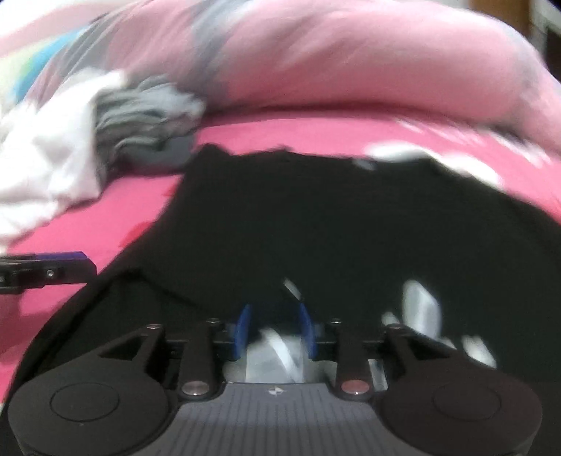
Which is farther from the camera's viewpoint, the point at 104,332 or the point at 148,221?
the point at 148,221

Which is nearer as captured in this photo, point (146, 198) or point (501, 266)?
point (501, 266)

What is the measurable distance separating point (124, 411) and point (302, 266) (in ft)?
0.526

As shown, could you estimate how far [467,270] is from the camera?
178 millimetres

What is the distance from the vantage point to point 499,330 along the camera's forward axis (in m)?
0.135

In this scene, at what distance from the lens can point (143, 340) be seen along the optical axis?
0.074 meters

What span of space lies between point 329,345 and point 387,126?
1.344 ft

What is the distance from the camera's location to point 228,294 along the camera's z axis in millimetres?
175

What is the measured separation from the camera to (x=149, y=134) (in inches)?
12.24

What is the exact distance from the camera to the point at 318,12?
1.042 feet

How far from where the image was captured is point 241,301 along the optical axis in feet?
0.562

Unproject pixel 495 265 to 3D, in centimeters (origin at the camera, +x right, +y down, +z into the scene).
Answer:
(18.5, 2.9, 17.8)

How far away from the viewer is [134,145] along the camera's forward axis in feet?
1.014

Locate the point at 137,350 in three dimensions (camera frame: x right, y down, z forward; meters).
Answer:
(-0.045, 0.038, 0.071)

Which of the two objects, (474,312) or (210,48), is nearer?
(474,312)

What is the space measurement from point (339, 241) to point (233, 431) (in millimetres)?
181

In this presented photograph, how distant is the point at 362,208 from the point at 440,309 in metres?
0.117

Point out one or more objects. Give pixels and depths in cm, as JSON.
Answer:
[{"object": "black T-shirt", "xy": [333, 219], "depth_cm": 23.0}]
